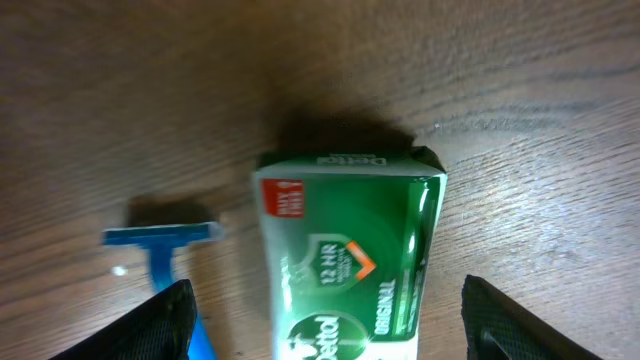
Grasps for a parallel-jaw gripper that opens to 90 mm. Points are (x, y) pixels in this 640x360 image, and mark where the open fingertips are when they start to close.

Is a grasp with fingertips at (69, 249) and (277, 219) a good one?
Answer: No

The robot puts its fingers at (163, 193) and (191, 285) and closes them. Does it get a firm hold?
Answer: Yes

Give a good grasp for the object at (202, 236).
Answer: [[157, 195], [184, 284]]

